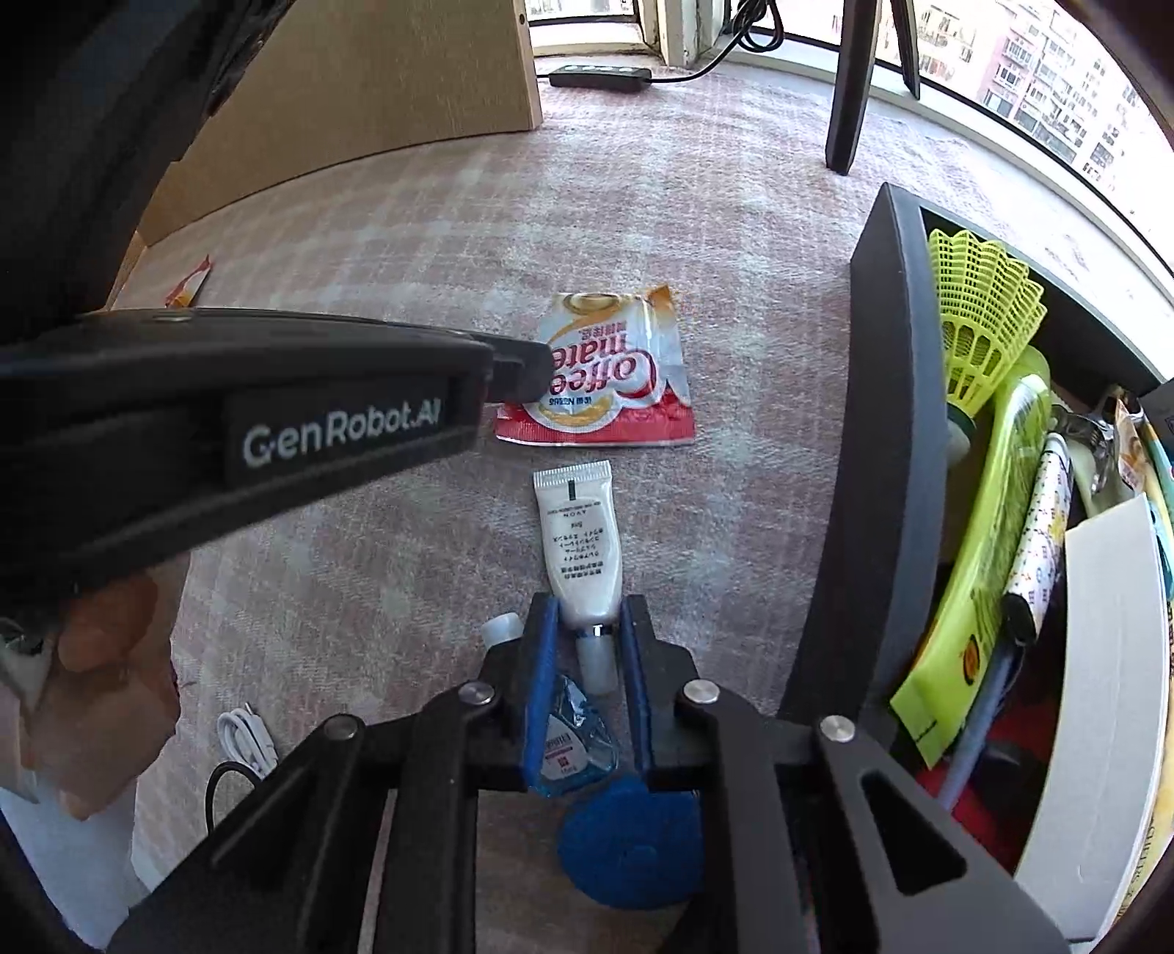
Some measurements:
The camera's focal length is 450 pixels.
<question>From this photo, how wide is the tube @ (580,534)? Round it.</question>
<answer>2 centimeters</answer>
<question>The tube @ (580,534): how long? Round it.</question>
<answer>7 centimeters</answer>
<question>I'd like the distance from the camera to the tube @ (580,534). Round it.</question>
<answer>13 centimeters</answer>
